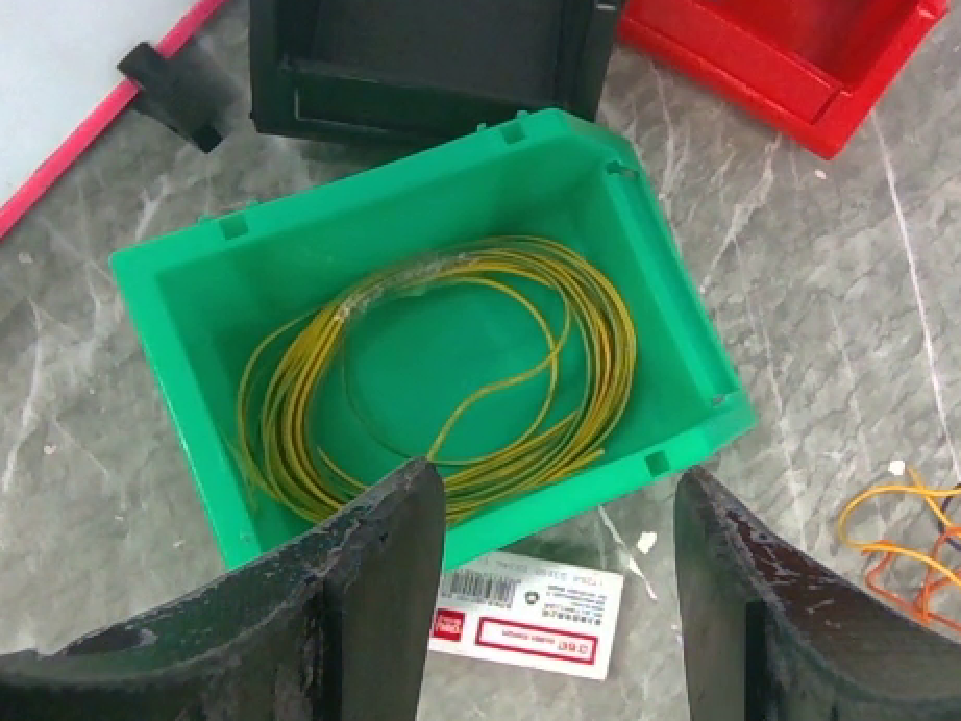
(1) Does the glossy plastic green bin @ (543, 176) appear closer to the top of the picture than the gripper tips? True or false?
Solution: True
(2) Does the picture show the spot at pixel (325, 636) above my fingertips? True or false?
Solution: False
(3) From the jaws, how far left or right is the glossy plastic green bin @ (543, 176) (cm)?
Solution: left 1.4
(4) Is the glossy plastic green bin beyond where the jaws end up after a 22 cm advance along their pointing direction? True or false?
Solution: False
